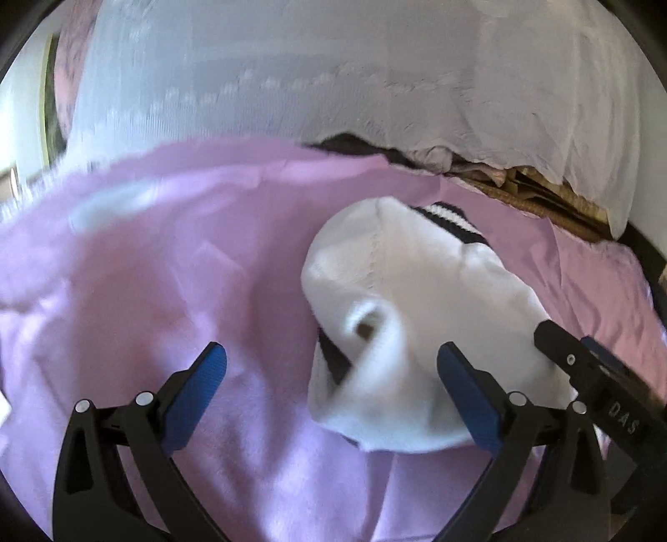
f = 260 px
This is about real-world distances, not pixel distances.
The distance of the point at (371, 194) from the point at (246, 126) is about 38.8 centimetres.
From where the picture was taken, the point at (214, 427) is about 10.6 centimetres away.
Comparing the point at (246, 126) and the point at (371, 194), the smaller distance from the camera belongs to the point at (371, 194).
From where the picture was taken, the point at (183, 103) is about 46.2 centimetres away.
